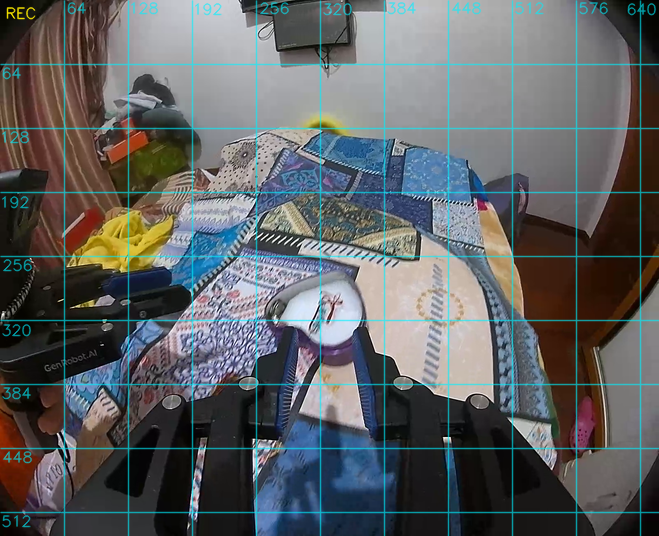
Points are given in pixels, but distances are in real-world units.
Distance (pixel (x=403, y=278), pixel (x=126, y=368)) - 334 mm
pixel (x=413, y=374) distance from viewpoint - 199 mm
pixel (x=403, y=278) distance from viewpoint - 293 mm
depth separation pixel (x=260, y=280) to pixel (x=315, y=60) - 670 mm
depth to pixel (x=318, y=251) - 339 mm
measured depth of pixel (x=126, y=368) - 200 mm
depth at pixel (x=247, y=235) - 372 mm
